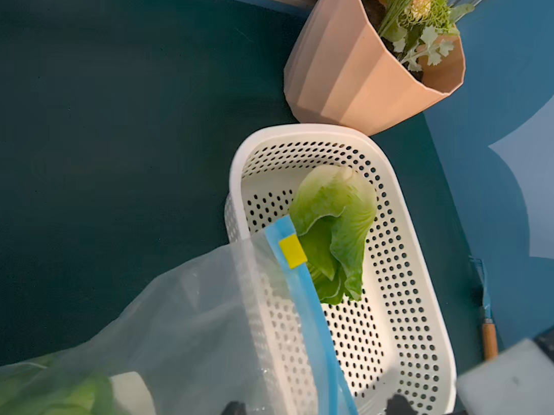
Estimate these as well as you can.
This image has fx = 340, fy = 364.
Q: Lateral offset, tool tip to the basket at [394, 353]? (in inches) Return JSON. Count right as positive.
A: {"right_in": 4.3}
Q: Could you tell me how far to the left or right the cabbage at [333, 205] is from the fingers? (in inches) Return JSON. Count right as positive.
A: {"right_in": 0.7}
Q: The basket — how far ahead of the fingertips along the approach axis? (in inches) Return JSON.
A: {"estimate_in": 10.7}
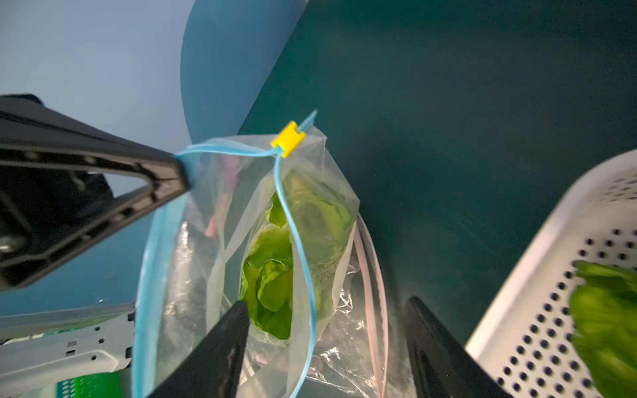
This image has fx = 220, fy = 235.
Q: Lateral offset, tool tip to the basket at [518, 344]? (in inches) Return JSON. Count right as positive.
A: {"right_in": 7.7}
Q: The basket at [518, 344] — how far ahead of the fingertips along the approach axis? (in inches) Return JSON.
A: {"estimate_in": 2.9}
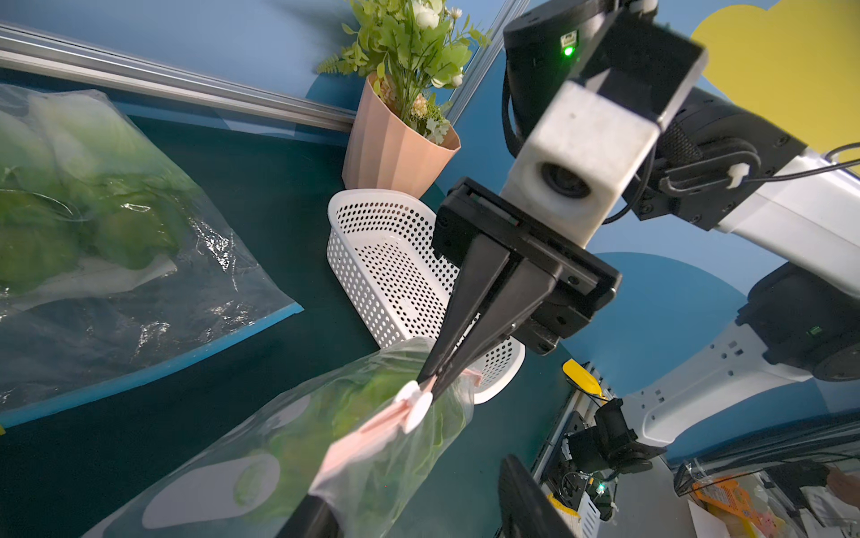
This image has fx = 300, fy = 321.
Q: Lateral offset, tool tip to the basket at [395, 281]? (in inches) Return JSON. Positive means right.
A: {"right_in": -1.9}
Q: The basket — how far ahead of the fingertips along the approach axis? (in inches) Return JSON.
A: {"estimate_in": 16.0}
